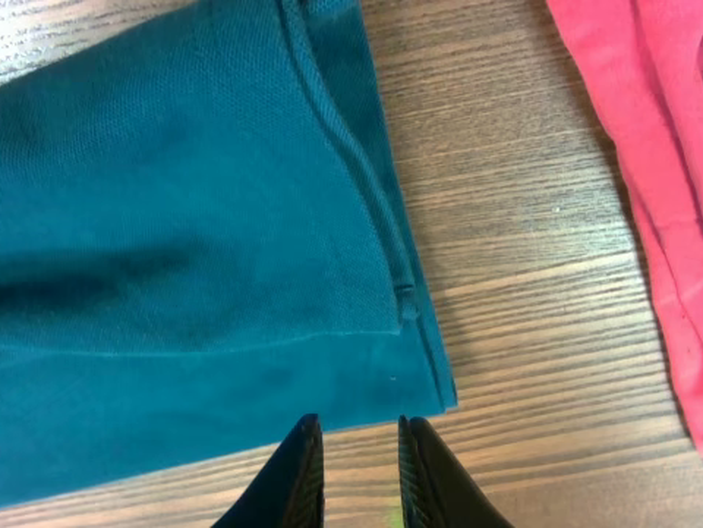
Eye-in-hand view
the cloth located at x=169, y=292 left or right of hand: Left
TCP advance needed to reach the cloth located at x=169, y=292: 83 millimeters
